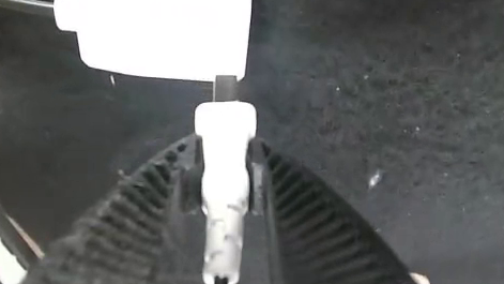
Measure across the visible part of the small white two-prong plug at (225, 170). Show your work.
True size ≈ 4.3 cm
Endpoints: (225, 102), (225, 277)
Size in the image = 277 − 102 = 175 px
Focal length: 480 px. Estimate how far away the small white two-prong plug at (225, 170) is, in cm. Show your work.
Depth = focal length × true size ÷ size in the image = 480 × 4.3 ÷ 175 = 11.8 cm
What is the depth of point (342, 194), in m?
0.21
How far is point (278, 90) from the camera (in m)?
0.17
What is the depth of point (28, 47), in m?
0.16
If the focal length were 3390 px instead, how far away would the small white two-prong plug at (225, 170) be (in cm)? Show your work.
Depth = focal length × true size ÷ size in the image = 3390 × 4.3 ÷ 175 = 83.3 cm
